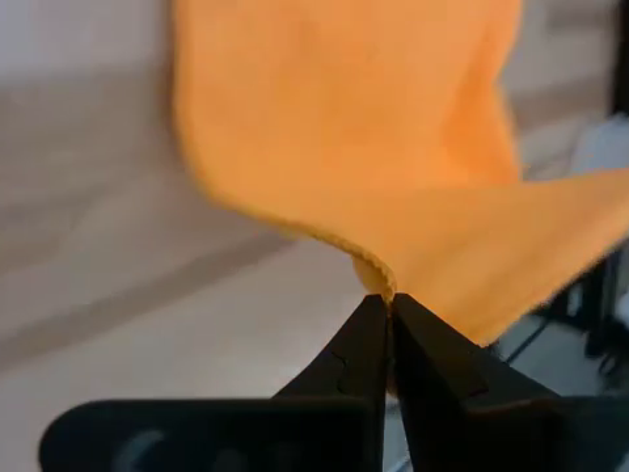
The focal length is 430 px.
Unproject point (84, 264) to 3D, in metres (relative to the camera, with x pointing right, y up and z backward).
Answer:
(-0.094, -0.012, -0.181)

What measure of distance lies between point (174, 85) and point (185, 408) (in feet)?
0.590

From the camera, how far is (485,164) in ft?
1.115

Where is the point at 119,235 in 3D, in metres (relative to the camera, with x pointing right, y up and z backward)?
(-0.082, 0.000, -0.187)

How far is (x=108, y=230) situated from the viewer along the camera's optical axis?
18.3 centimetres

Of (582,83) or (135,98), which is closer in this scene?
(135,98)

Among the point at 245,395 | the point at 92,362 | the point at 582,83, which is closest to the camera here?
the point at 92,362

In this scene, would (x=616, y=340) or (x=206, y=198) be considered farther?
(x=616, y=340)

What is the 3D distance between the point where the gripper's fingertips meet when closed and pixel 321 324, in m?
0.170

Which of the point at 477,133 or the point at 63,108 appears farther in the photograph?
the point at 477,133

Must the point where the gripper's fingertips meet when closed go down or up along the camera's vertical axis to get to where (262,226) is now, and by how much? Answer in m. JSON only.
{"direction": "up", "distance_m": 0.025}

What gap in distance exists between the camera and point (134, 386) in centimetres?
20.4

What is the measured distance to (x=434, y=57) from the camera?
292 mm

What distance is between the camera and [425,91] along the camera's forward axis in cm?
29.3

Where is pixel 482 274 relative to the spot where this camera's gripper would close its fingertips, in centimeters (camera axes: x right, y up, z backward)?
(4.1, 0.6, -3.8)

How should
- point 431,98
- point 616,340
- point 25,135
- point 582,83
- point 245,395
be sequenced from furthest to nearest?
point 616,340 → point 582,83 → point 431,98 → point 245,395 → point 25,135

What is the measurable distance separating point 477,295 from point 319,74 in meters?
0.155

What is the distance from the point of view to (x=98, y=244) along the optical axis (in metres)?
0.182

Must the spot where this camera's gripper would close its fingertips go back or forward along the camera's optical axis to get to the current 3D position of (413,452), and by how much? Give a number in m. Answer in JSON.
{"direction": "back", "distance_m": 0.028}

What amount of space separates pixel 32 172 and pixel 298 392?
6.00 inches

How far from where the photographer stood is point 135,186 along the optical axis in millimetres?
187

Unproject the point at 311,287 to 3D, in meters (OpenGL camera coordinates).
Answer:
(-0.001, -0.032, -0.261)

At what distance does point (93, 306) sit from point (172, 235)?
44 mm

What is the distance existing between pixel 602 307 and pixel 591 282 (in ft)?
0.151

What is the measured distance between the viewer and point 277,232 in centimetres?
23.7

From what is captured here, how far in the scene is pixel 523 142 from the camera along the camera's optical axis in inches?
15.52

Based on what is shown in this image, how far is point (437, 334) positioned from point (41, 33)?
0.169 meters
